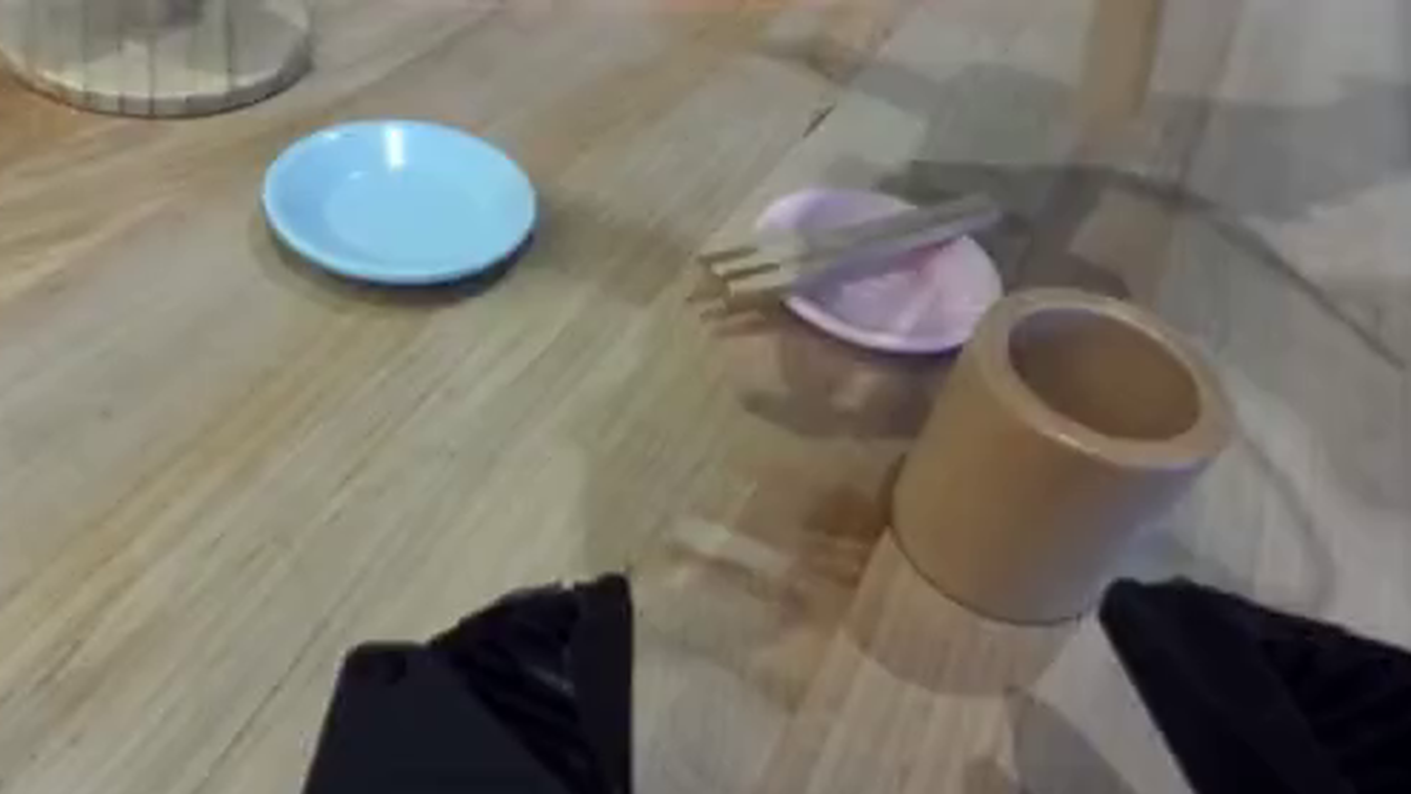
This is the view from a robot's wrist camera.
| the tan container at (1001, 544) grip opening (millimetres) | 53 |
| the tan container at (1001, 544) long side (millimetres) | 80 |
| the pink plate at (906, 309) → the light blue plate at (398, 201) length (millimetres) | 160 |
